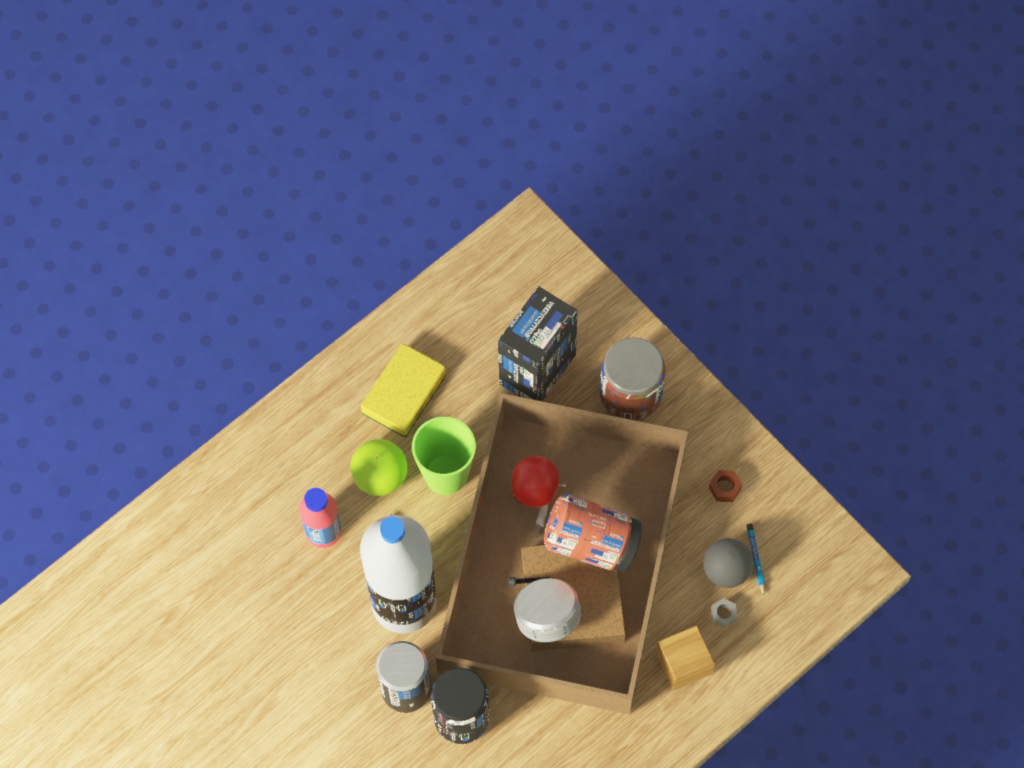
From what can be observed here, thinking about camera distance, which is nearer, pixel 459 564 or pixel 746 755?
pixel 459 564

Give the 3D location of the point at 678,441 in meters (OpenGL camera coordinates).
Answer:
(0.226, -0.078, -3.308)

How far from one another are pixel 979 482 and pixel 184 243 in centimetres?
144.3

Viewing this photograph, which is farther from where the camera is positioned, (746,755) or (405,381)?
(746,755)

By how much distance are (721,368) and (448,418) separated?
1055 mm

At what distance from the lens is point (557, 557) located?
3.250 metres

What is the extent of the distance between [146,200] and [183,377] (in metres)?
0.350

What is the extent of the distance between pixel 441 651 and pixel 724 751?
932 millimetres

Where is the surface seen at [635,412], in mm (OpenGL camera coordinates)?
(169, -39, -3334)

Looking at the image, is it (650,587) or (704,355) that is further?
(704,355)

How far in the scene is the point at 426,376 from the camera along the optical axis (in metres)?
3.366

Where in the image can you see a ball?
(728, 563)

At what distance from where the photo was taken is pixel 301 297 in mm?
4264

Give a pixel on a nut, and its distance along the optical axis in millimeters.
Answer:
(727,605), 3256 millimeters

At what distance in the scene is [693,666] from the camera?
10.435 feet

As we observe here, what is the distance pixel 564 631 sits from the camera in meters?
3.164

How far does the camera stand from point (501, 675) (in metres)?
3.175

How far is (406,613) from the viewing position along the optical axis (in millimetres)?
3174

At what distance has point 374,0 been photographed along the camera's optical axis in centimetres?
448.6
